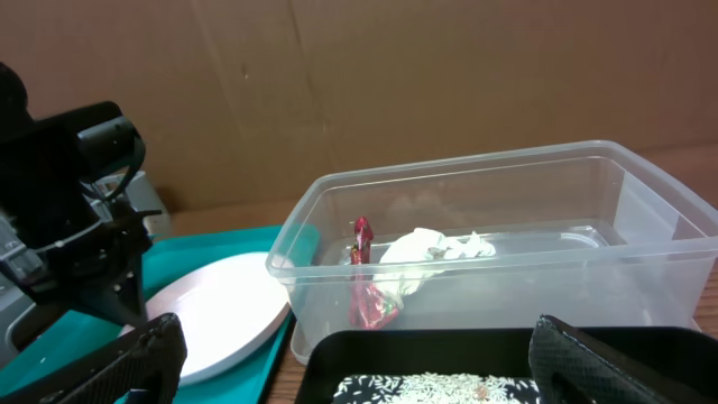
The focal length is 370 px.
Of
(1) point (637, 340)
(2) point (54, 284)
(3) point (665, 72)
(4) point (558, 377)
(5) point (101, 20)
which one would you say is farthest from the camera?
(5) point (101, 20)

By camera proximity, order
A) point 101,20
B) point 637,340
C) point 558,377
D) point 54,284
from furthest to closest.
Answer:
point 101,20 > point 54,284 > point 637,340 > point 558,377

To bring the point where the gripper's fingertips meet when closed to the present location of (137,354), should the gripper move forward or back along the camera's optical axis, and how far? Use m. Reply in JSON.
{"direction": "back", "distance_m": 0.019}

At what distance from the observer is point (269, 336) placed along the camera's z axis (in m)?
0.346

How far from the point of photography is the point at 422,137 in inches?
23.20

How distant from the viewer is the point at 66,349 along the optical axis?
1.326 feet

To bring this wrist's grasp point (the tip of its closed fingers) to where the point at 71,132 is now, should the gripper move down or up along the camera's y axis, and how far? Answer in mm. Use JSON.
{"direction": "up", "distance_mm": 94}

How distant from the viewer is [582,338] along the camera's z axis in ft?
0.253

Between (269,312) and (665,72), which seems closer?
(269,312)

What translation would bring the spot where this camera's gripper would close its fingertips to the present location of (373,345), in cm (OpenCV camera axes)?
(1.4, 7.8, 19.0)

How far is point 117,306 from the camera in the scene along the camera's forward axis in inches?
13.51

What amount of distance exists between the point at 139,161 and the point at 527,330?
39.0cm

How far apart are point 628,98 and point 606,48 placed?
8.2cm

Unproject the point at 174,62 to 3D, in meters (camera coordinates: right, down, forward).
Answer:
(-0.294, -0.224, 0.586)

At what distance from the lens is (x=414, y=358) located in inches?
11.04

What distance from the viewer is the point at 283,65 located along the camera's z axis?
0.565 m

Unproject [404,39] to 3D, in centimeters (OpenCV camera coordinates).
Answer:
(7.1, -23.3, 52.6)

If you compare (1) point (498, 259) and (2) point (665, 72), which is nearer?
(1) point (498, 259)

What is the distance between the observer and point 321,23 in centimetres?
53.0

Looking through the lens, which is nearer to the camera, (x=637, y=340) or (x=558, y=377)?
(x=558, y=377)

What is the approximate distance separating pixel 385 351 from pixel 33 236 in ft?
1.013

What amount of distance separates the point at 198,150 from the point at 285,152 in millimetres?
164

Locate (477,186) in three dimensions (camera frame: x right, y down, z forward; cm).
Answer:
(13.7, -1.5, 40.8)

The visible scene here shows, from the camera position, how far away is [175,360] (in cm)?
9.1

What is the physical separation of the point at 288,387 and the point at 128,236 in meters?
0.205

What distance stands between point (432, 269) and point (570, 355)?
0.576 ft

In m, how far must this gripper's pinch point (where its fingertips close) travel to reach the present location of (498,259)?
0.175
